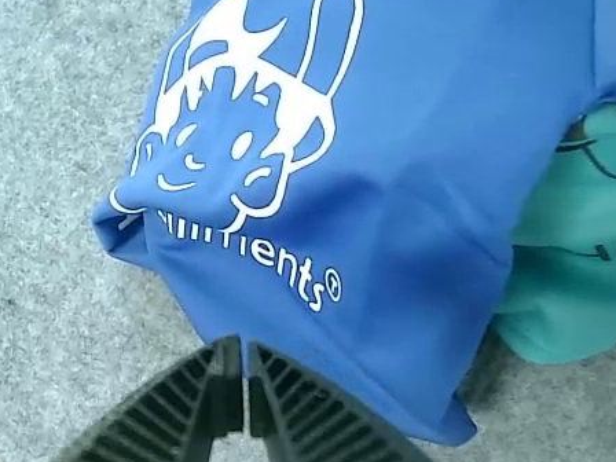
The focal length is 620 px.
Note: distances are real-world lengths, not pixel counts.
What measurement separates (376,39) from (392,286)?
77 millimetres

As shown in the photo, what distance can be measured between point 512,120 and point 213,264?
0.149m

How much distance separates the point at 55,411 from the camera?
31.2 centimetres

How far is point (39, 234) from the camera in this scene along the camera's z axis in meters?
0.325

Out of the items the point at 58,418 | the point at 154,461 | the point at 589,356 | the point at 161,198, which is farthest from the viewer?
the point at 58,418

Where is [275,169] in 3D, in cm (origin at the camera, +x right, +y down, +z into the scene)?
(-1.1, -2.0, 20.1)

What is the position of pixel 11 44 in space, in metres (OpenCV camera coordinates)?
(-0.164, -0.103, 0.341)

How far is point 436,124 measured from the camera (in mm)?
169

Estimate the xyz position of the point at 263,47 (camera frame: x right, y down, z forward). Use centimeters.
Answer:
(-1.7, -6.9, 23.6)

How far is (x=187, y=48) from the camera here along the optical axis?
27.8cm

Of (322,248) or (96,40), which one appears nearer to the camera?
(322,248)

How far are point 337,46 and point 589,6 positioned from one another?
75 millimetres

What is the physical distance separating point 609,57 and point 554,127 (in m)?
0.021

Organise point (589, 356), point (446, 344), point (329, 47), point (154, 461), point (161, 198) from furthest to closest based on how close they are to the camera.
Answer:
1. point (589, 356)
2. point (161, 198)
3. point (329, 47)
4. point (446, 344)
5. point (154, 461)

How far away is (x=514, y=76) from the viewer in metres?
0.164

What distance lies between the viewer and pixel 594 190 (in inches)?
7.82

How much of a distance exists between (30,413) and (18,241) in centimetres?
9.1

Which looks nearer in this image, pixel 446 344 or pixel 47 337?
pixel 446 344

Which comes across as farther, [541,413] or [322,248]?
[541,413]

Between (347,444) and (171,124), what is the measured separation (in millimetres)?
214

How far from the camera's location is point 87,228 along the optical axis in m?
0.320

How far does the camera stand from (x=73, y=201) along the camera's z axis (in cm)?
32.3

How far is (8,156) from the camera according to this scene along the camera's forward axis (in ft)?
1.095
